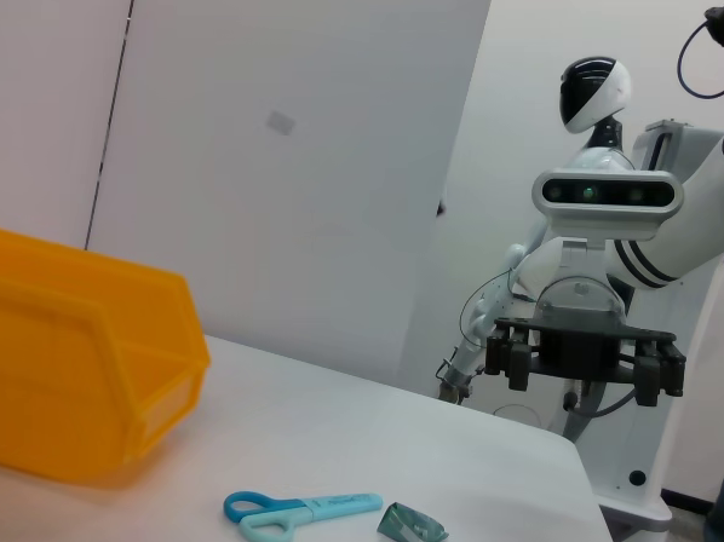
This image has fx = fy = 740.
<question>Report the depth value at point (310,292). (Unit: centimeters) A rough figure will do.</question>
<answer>roughly 88 centimeters</answer>
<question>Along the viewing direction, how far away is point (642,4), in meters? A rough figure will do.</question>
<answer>roughly 2.36 meters</answer>
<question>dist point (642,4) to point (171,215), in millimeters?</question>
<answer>roughly 2009 millimeters</answer>
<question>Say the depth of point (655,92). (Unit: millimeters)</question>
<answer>roughly 2379 millimeters</answer>
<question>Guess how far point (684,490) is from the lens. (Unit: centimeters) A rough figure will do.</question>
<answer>roughly 267 centimeters</answer>
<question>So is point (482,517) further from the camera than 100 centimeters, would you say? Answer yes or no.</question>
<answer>no</answer>
